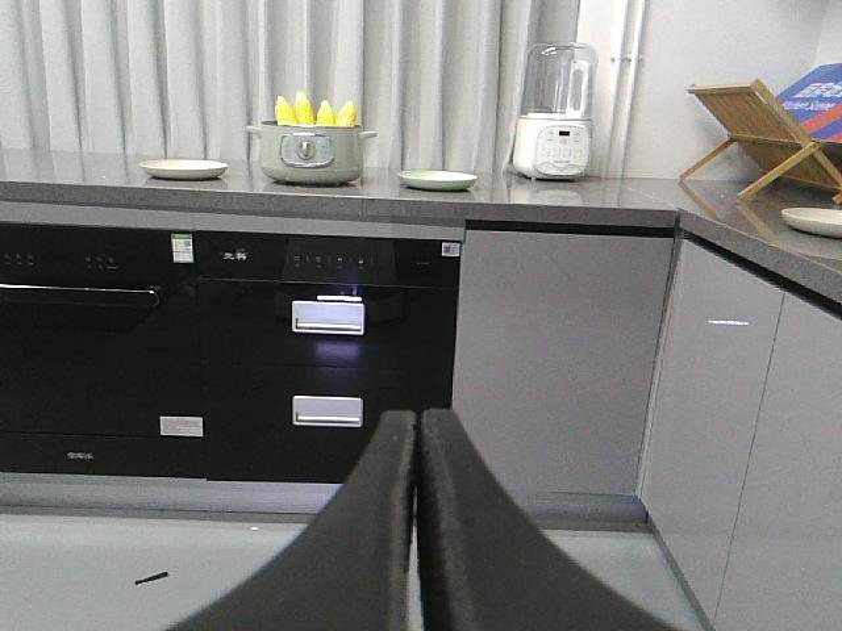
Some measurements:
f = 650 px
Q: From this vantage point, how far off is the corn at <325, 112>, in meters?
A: about 1.633 m
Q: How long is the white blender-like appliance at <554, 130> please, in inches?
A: about 14.4 in
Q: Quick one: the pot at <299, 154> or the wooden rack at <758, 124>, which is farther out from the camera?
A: the wooden rack
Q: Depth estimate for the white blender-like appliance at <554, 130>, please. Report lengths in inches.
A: about 70.1 in
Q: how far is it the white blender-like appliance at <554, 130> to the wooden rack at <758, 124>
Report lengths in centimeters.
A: about 50.8 cm
